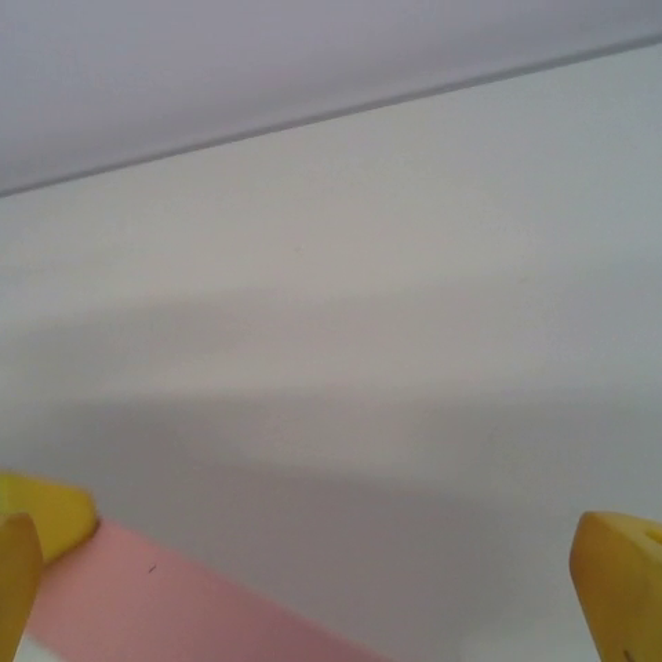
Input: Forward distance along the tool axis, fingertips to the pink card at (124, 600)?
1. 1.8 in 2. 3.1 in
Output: 1. 1.8 in
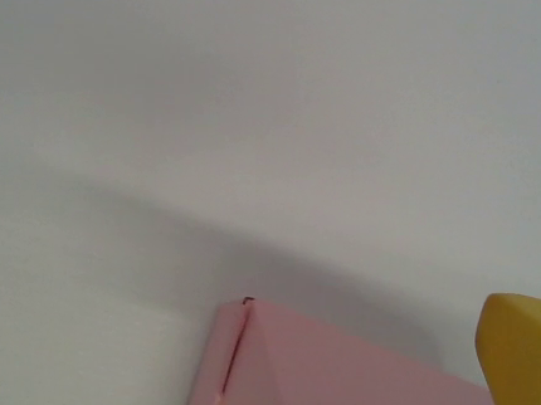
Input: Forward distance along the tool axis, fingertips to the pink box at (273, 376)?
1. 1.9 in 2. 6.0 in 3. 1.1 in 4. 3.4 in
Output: 4. 3.4 in
